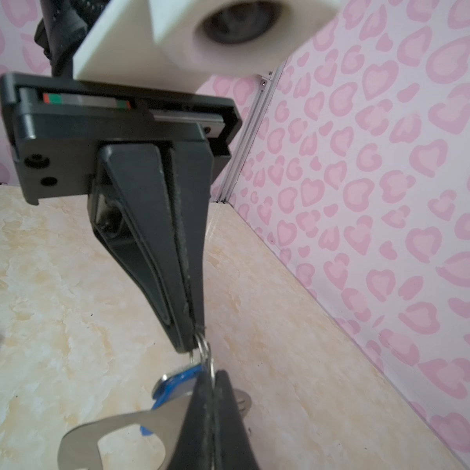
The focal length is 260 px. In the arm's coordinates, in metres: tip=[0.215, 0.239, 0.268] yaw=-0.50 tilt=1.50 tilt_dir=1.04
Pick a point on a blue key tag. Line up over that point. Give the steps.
Blue key tag: at (179, 380)
Where the gripper would land: below the picture
Offset right in the picture: about -0.007 m
Offset up in the picture: about 0.011 m
Picture right, in the arm's axes = (cos(yaw), sin(yaw)) = (cos(-0.50), sin(-0.50)) = (0.878, -0.479)
Picture up, in the arm's axes = (-sin(yaw), cos(yaw)) = (0.479, 0.878)
Move = offset right * picture right + offset up * picture up = -0.007 * (0.878, -0.479) + 0.011 * (0.479, 0.878) = (-0.001, 0.013) m
New position = tip + move = (0.215, 0.239) + (-0.001, 0.013) = (0.214, 0.252) m
Distance to move = sqrt((-0.001)^2 + 0.013^2) = 0.013 m
Lined up before moving (within 0.02 m)? 0.013 < 0.02, so yes
